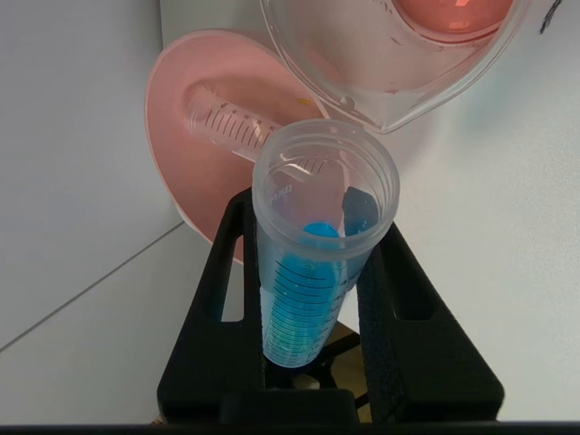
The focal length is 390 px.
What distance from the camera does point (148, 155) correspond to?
35.9 cm

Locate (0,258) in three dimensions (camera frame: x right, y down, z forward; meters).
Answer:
(-0.214, 0.030, 0.276)

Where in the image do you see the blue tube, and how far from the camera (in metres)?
(312, 271), 0.096 metres

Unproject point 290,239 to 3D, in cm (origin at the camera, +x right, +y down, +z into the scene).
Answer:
(0.0, 0.5, 8.9)

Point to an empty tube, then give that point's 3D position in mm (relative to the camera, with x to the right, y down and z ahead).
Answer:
(228, 123), at (-40, -60, 247)

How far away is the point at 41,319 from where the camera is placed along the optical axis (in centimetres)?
33.7

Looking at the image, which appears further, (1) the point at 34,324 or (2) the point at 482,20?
(1) the point at 34,324

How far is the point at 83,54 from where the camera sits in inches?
10.21

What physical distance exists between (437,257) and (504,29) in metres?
0.199

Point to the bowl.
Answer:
[179,151]

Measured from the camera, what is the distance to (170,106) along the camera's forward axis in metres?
0.252

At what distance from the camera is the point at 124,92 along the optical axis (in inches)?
11.91

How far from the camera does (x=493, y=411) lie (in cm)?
6.6

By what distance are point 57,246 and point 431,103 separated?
31.4cm

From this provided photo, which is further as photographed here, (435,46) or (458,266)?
(458,266)

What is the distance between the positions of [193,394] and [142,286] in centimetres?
41.5

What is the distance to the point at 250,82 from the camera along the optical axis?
256 mm

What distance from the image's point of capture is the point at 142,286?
44.8 centimetres

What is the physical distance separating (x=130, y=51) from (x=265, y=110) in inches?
4.72
